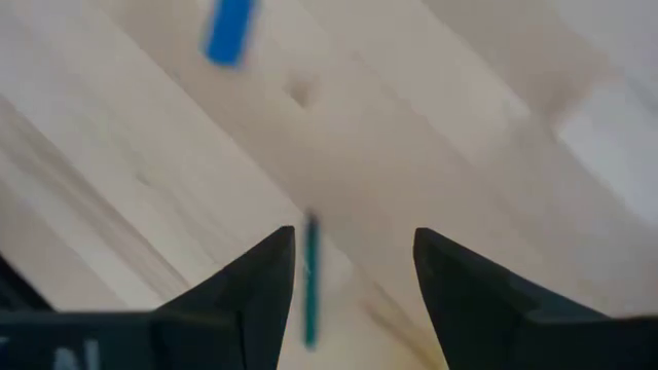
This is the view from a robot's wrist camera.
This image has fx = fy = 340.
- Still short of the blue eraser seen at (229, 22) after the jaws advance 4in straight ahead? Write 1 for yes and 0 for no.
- 1
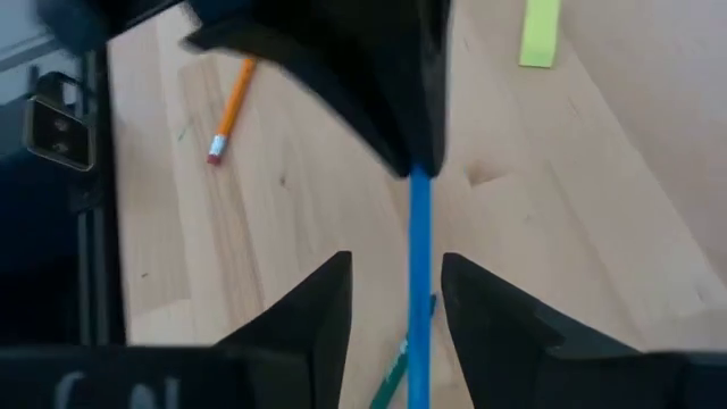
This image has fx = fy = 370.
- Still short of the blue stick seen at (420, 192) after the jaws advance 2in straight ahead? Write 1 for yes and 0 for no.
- 0
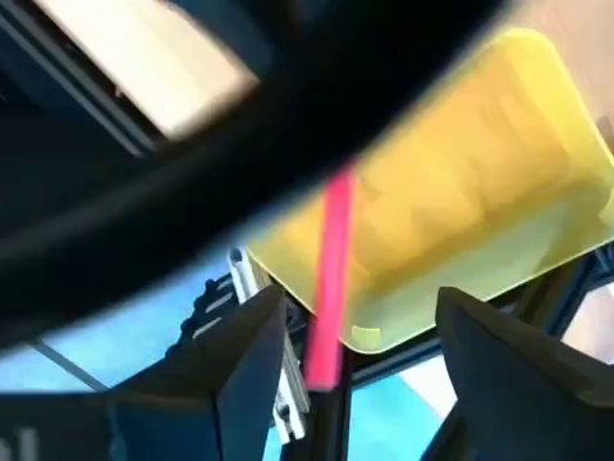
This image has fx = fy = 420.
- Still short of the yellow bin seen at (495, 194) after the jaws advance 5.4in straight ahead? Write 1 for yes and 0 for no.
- 1
